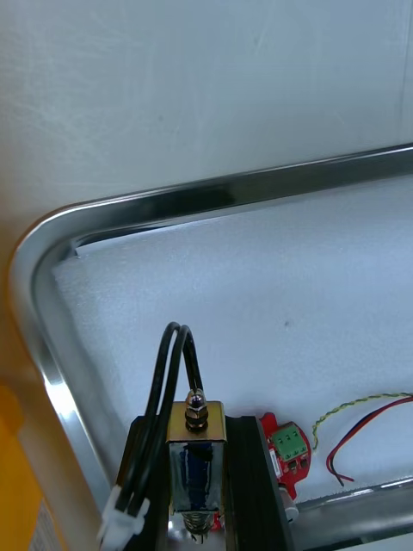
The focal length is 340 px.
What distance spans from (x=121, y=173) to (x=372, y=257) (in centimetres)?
13.4

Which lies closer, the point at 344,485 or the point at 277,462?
the point at 277,462

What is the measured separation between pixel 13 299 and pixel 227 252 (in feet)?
0.32

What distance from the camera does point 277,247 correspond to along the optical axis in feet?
0.55

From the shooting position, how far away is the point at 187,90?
0.461 feet

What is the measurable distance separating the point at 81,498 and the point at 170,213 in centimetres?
20.4

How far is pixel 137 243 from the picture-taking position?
15.9 centimetres

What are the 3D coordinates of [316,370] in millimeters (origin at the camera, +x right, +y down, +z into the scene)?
(70, 61, 199)

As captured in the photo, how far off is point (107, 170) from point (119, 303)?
6.4 cm

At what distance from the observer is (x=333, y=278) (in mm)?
178

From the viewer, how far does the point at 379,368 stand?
204mm

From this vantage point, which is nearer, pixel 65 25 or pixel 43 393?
pixel 65 25

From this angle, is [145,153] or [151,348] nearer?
[145,153]

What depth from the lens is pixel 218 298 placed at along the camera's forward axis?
0.17 metres

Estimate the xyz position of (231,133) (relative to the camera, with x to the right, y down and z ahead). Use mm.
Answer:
(15, -59, 149)

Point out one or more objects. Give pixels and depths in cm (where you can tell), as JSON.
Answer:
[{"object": "cable", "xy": [361, 421]}, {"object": "board", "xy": [290, 451], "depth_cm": 20.2}]

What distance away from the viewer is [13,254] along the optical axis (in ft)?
0.42

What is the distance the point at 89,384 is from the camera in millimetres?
170
